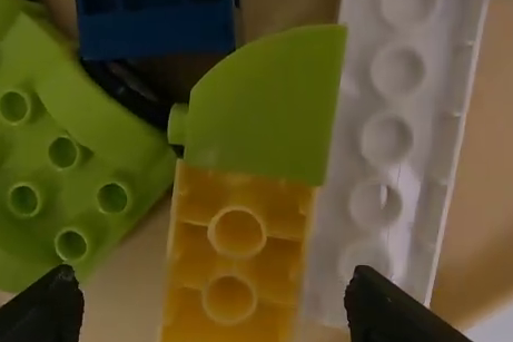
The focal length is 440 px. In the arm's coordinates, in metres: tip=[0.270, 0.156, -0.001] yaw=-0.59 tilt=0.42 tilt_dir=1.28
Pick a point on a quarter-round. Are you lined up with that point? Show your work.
Quarter-round: at (273, 99)
Going straight down, the gripper lands at: (226, 245)
Error right in the picture ≈ 0.013 m
Error up in the picture ≈ 0.041 m
Picture right, in the arm's axes = (cos(yaw), sin(yaw)) = (cos(-0.59), sin(-0.59)) = (0.831, -0.556)
Picture up, in the arm's axes = (-sin(yaw), cos(yaw)) = (0.556, 0.831)
Move = error right × picture right + error up × picture up = 0.013 × (0.831, -0.556) + 0.041 × (0.556, 0.831) = (0.034, 0.027) m
New position = tip + move = (0.270, 0.156) + (0.034, 0.027) = (0.304, 0.183) m
Length of the move = √(0.034² + 0.027²) = 0.043 m
Lined up (within 0.02 m)? 0.043 ≥ 0.02, so no
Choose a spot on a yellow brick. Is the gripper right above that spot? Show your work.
Yellow brick: at (228, 334)
Going straight down, the gripper lands at: (226, 245)
Error right in the picture ≈ 0.003 m
Error up in the picture ≈ -0.011 m
Picture right, in the arm's axes = (cos(yaw), sin(yaw)) = (cos(-0.59), sin(-0.59)) = (0.831, -0.556)
Picture up, in the arm's axes = (-sin(yaw), cos(yaw)) = (0.556, 0.831)
Move = error right × picture right + error up × picture up = 0.003 × (0.831, -0.556) + (-0.011) × (0.556, 0.831) = (-0.004, -0.011) m
New position = tip + move = (0.270, 0.156) + (-0.004, -0.011) = (0.266, 0.145) m
Length of the move = √((-0.004)² + (-0.011)²) = 0.012 m
Lined up (within 0.02 m)? 0.012 < 0.02, so yes
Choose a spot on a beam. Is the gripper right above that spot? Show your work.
Beam: at (390, 140)
Going straight down, the gripper lands at: (226, 245)
Error right in the picture ≈ 0.042 m
Error up in the picture ≈ 0.031 m
Picture right, in the arm's axes = (cos(yaw), sin(yaw)) = (cos(-0.59), sin(-0.59)) = (0.831, -0.556)
Picture up, in the arm's axes = (-sin(yaw), cos(yaw)) = (0.556, 0.831)
Move = error right × picture right + error up × picture up = 0.042 × (0.831, -0.556) + 0.031 × (0.556, 0.831) = (0.052, 0.002) m
New position = tip + move = (0.270, 0.156) + (0.052, 0.002) = (0.322, 0.158) m
Length of the move = √(0.052² + 0.002²) = 0.052 m
Lined up (within 0.02 m)? 0.052 ≥ 0.02, so no
